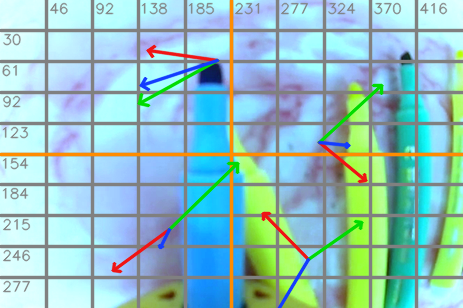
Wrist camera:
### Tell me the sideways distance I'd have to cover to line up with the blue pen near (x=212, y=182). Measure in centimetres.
0.4 left

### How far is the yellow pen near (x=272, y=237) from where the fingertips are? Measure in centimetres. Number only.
2.8

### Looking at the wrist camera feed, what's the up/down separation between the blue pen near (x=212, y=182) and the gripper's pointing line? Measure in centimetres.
5.2 up

